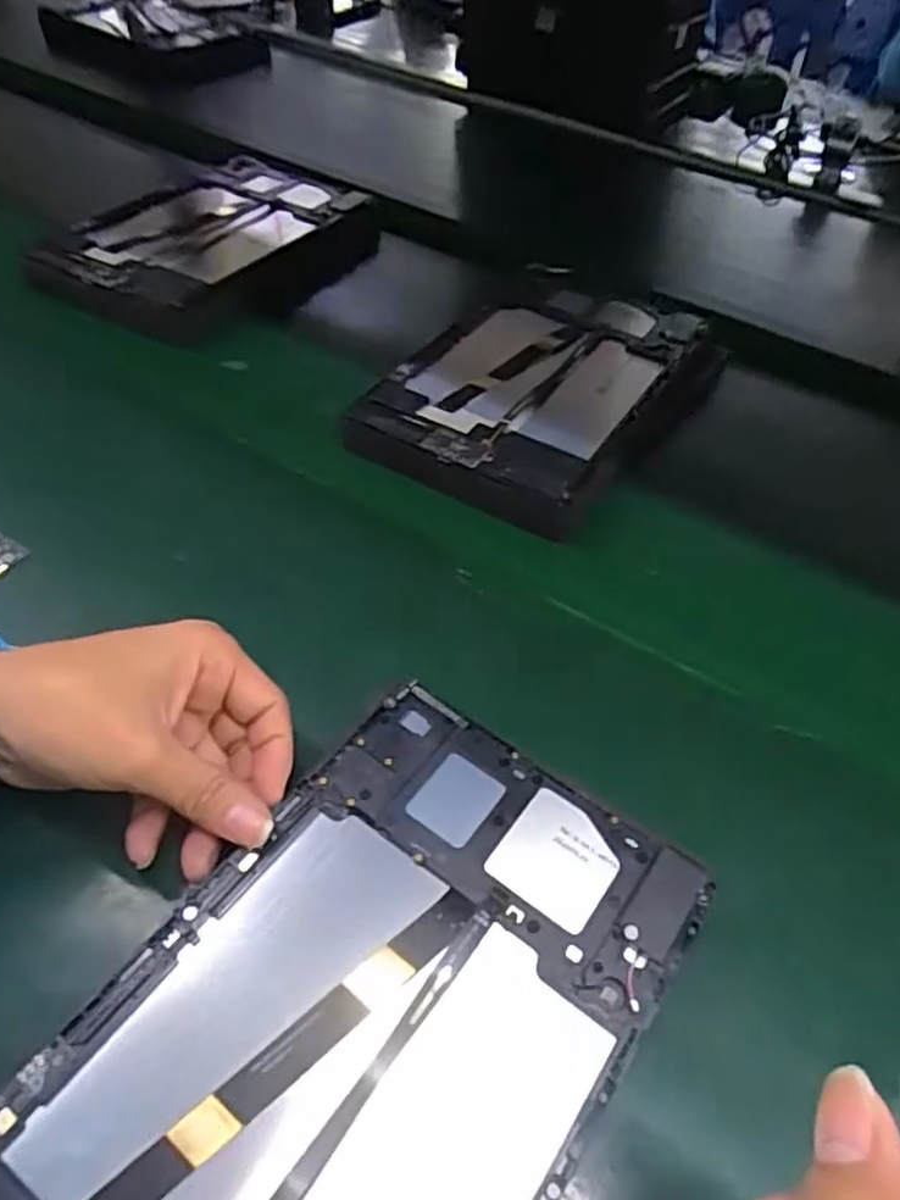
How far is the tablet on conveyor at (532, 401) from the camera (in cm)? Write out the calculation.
Edges: (341, 434), (723, 352)
True span ≈ 25.6 cm
Span in pixels = sqrt((723 - 341)^2 + (434 - 352)^2) = 391 px
Focal length ≈ 770 px
Distance from the camera = focal length * true span / span in pixels = 770 * 25.6 / 391 = 50.4 cm
